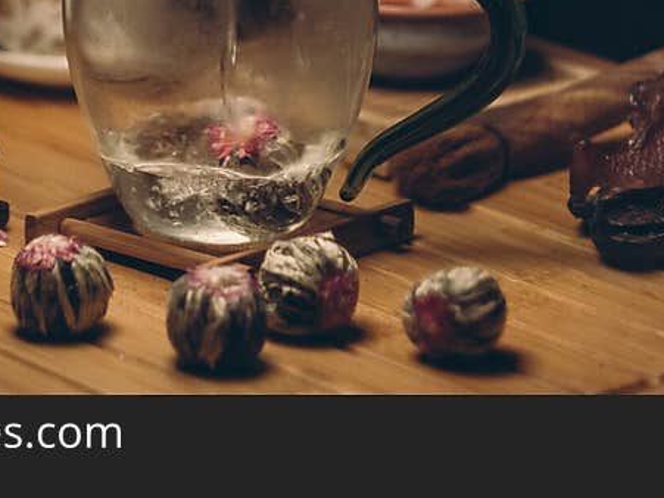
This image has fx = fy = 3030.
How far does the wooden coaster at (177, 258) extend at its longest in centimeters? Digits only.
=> 10.0
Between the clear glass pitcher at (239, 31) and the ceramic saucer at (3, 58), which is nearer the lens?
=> clear glass pitcher
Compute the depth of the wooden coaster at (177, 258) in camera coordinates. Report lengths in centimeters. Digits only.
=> 75.6
